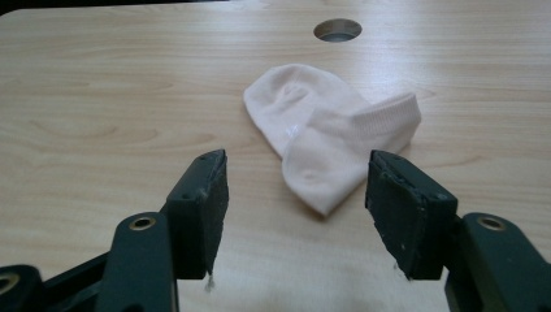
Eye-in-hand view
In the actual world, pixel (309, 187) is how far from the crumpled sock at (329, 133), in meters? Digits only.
0.04
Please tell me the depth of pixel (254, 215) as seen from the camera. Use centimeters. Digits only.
17
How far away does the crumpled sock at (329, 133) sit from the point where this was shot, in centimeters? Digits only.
18
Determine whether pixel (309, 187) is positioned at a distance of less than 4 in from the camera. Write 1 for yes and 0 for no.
0
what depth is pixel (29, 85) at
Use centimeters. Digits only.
31
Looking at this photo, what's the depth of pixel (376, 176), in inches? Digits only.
4
